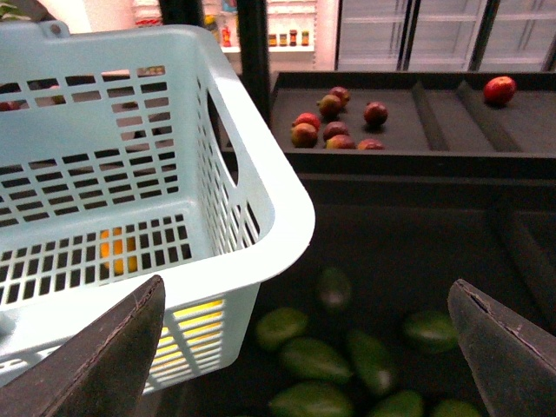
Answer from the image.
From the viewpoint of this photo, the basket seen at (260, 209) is 182 millimetres away.
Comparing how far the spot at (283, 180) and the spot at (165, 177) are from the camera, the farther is the spot at (165, 177).
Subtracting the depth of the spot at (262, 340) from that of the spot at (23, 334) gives -337 millimetres.
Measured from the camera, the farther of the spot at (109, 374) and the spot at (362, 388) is the spot at (362, 388).
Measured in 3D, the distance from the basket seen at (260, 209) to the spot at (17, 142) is 279 millimetres.
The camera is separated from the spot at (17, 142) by 320 millimetres.
